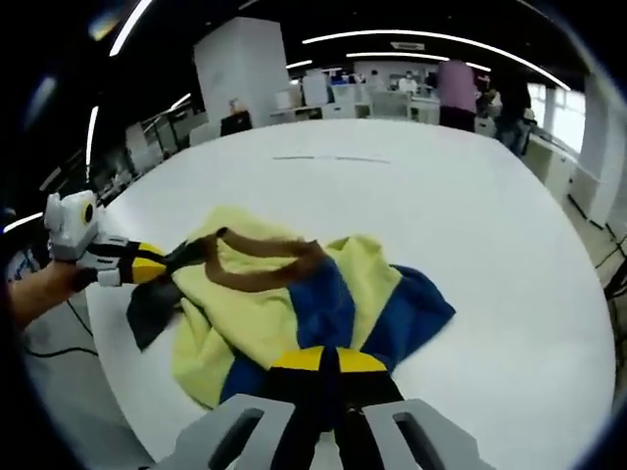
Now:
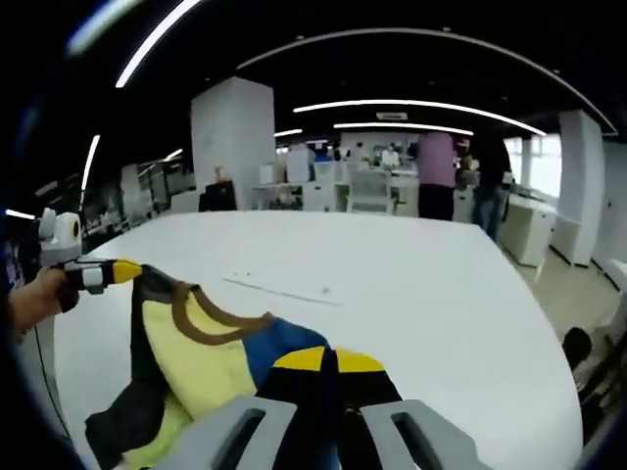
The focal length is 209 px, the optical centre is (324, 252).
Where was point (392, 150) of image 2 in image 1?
[409, 78]
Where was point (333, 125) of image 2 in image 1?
[346, 55]
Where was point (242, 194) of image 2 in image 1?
[259, 122]
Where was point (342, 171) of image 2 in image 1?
[361, 92]
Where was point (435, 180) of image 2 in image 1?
[456, 104]
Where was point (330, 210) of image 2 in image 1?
hidden
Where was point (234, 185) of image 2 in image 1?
[250, 115]
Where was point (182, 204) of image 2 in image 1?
[199, 136]
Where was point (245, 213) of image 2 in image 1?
[274, 127]
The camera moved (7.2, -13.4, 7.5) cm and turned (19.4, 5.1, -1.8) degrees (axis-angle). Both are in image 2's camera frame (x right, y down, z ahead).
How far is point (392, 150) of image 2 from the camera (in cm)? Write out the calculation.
Same point in image 1: (409, 78)
Lens distortion: too large to triangulate
Depth by eye ≈ 532.4 cm
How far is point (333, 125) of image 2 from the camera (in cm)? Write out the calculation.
Same point in image 1: (346, 55)
Lens distortion: too large to triangulate
Depth by eye ≈ 557.2 cm
